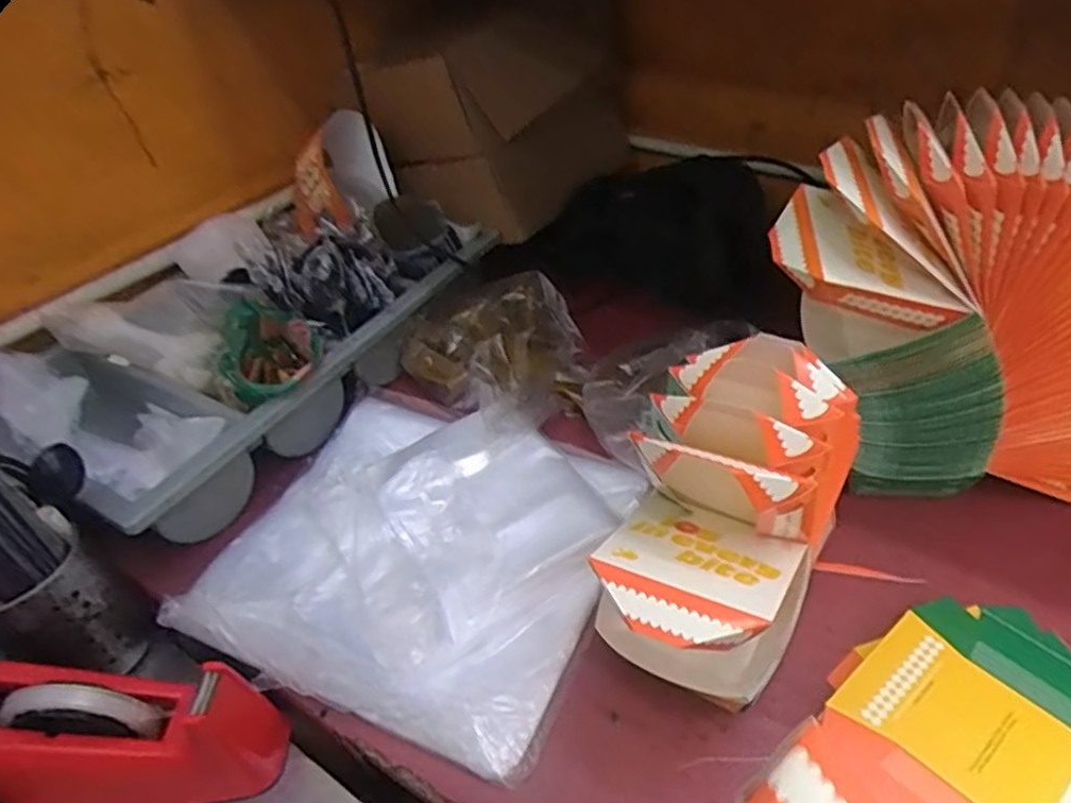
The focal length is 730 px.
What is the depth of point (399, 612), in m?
0.598
